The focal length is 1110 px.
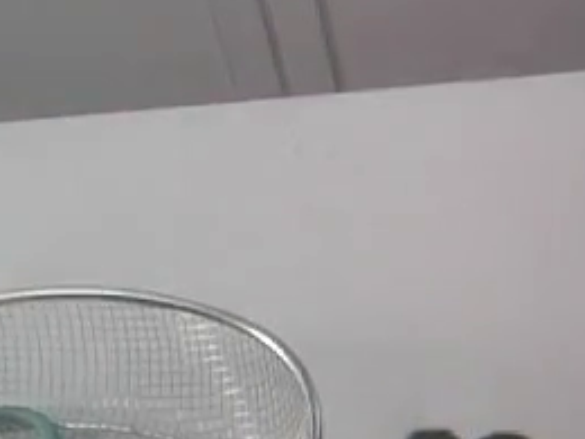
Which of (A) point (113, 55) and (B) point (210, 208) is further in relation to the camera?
(A) point (113, 55)

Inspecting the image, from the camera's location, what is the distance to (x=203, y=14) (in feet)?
3.423

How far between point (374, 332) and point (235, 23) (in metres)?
0.501

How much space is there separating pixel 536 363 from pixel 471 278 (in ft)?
0.247

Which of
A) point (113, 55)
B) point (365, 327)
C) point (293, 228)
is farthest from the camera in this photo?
point (113, 55)

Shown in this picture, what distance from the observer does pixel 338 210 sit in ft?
2.294

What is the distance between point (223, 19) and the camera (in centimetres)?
104.3

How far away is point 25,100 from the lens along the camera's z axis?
1.152 metres

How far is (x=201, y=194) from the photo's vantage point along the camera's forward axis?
0.744 m

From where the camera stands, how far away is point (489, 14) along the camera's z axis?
99.2cm

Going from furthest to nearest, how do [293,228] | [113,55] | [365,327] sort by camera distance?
1. [113,55]
2. [293,228]
3. [365,327]

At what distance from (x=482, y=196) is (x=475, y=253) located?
0.050 m

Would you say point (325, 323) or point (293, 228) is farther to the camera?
point (293, 228)

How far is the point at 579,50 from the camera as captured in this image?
3.287 ft

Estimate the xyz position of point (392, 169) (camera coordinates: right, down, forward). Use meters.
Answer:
(0.064, -0.032, 0.718)

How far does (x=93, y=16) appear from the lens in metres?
1.065

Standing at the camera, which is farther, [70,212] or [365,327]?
[70,212]

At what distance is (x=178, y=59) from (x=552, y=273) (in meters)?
0.559

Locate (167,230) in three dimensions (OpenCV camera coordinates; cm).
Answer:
(-7.8, 0.7, 72.3)

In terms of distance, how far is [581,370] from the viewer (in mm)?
565

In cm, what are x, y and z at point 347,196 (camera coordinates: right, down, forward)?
(3.5, -1.4, 70.9)

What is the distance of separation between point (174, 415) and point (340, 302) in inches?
4.34

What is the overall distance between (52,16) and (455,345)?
0.621m
